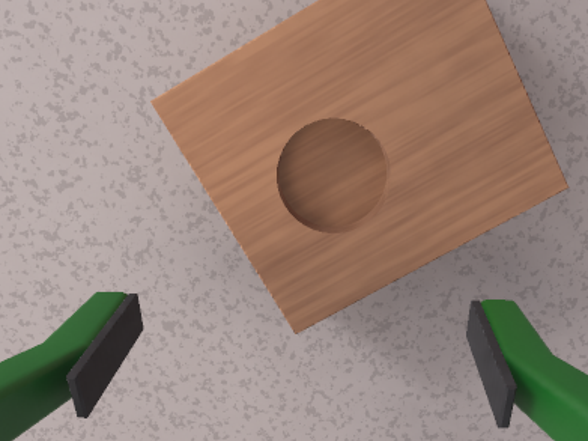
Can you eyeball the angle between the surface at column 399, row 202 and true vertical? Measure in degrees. 90
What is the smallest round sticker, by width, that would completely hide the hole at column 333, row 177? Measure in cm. 3.2
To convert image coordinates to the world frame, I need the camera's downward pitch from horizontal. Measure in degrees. 79
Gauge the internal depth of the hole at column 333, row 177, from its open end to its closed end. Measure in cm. 0.9
